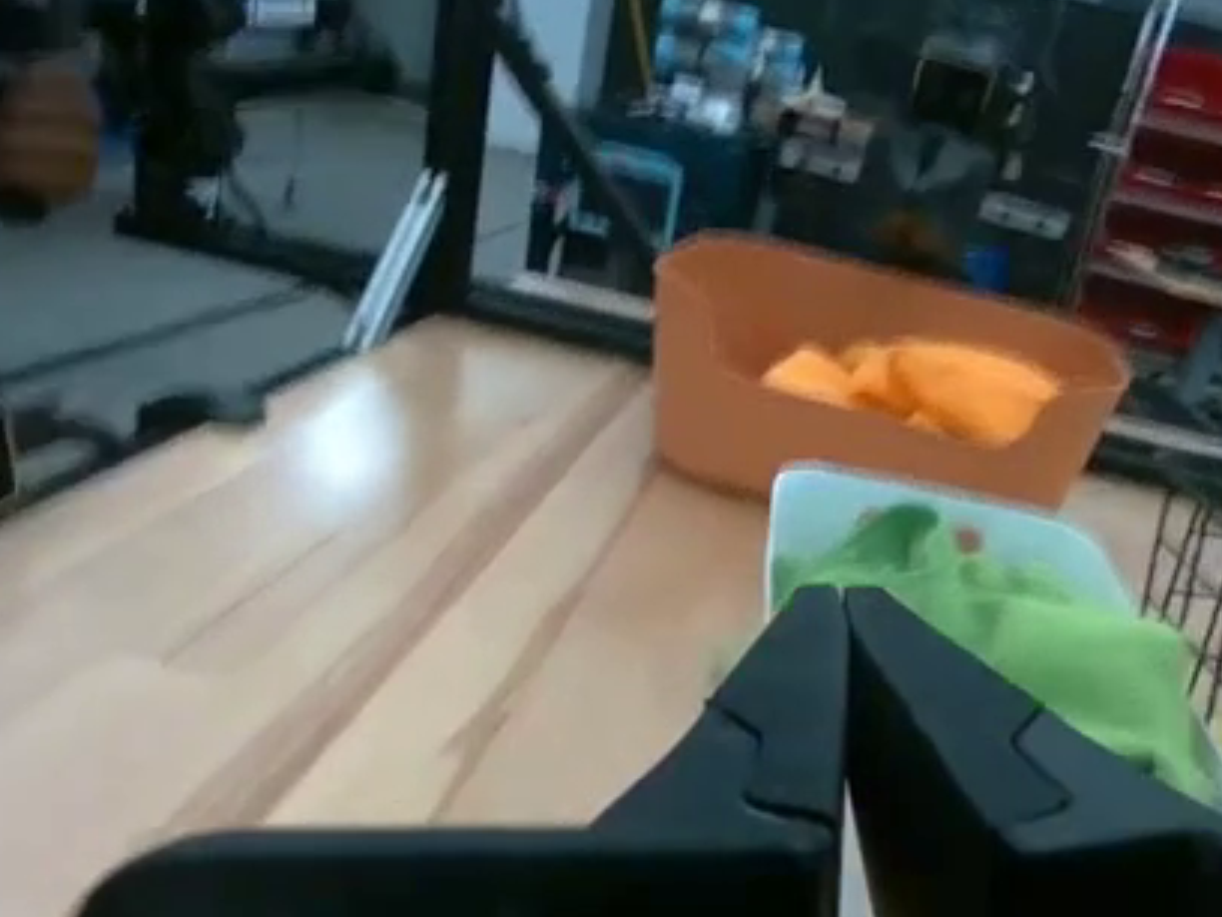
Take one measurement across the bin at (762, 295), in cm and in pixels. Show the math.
Physical span ≈ 24.1 cm
Opposite edges: (658, 343), (1093, 444)
Apparent span = √((1093 - 658)² + (444 - 343)²) = 447 px
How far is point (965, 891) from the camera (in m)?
0.064
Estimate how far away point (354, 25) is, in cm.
87.0
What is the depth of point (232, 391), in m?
0.542
